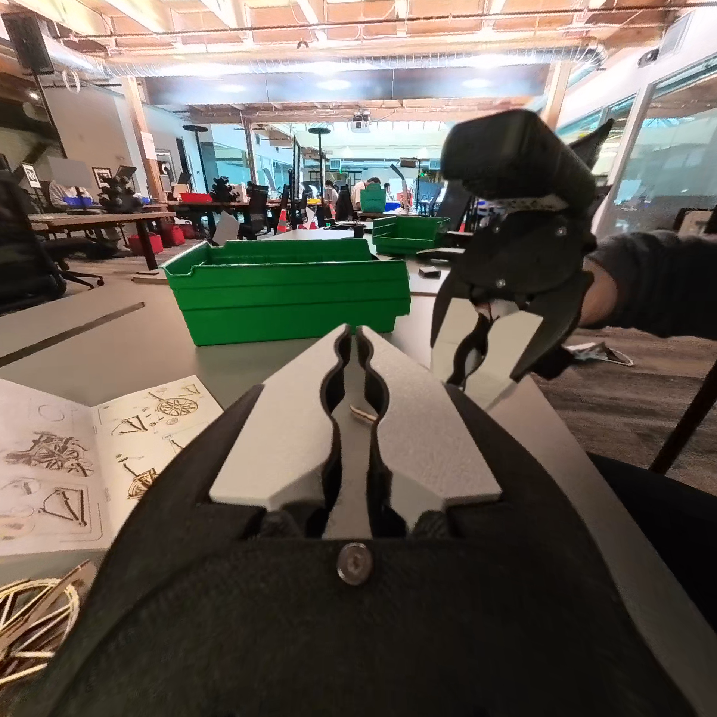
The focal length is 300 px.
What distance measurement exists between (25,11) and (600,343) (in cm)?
763.3

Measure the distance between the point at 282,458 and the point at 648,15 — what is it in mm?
6646

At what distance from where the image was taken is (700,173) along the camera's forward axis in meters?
3.633

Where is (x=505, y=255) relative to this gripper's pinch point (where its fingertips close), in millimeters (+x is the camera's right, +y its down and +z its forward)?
(96, -53, 45)

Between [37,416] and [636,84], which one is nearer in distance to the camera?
[37,416]

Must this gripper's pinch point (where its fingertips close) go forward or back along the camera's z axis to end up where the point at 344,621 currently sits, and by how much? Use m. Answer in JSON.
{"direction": "back", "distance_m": 0.108}

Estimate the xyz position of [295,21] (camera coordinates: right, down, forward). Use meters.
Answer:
(-0.891, -4.774, 4.261)

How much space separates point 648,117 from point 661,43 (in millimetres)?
785

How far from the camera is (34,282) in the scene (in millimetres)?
1578

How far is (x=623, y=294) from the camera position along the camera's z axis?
0.691ft

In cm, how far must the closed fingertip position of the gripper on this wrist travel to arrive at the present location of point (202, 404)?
19.7

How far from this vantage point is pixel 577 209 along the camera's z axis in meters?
0.179

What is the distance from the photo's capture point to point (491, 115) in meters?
0.133

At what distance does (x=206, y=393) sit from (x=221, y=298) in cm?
12.2

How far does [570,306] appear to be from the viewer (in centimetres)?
17.0

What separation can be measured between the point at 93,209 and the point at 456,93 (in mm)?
5161

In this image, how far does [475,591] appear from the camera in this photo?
4.7 centimetres

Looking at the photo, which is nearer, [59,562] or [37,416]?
[59,562]

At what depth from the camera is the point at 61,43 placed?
4.417 metres

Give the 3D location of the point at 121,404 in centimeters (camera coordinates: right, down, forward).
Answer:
(-21.5, 4.2, 27.3)

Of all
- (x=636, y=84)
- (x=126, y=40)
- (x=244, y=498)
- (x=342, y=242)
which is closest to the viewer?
(x=244, y=498)

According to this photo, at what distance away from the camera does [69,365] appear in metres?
0.335

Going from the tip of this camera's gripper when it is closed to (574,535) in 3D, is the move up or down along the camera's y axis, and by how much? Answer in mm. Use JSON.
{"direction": "down", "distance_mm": 49}

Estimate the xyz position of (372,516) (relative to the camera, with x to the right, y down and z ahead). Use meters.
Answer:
(0.008, 0.095, 0.182)

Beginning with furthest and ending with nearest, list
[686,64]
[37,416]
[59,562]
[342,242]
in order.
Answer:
[686,64] → [342,242] → [37,416] → [59,562]

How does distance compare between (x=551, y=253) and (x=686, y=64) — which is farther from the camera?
(x=686, y=64)

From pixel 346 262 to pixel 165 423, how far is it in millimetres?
246
